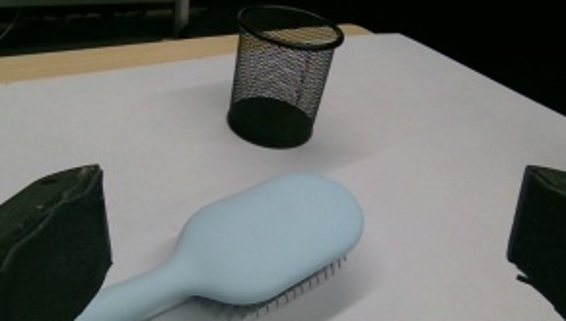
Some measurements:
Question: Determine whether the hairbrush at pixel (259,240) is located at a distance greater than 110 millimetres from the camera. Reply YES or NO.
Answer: YES.

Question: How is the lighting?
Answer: Dim, with soft shadows

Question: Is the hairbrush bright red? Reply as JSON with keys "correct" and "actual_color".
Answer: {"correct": false, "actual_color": "light blue"}

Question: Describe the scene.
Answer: A light blue hairbrush lies bristles-down on a white surface, with an empty black wire-mesh cup standing behind it. Dark gripper fingers show at the left and right edges, and the background is mostly dark.

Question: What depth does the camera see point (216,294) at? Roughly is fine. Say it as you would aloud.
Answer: Two hundred thirteen millimetres.

